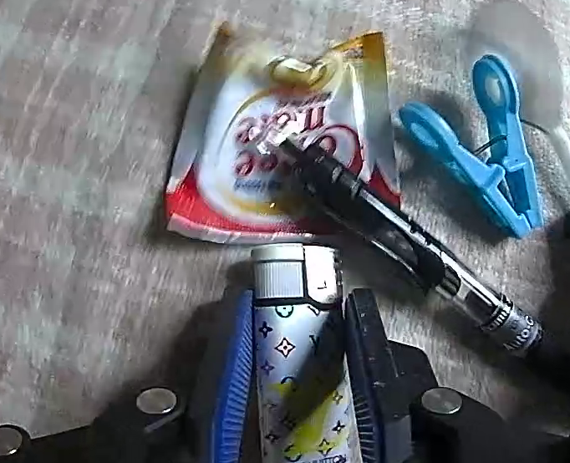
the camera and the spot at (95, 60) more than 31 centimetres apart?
No

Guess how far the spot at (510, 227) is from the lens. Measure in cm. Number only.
13.9

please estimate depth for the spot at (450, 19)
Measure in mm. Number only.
173

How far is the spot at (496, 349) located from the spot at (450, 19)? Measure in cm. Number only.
11.9

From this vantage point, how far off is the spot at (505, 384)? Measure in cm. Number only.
14.6

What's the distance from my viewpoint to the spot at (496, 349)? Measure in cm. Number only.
14.8

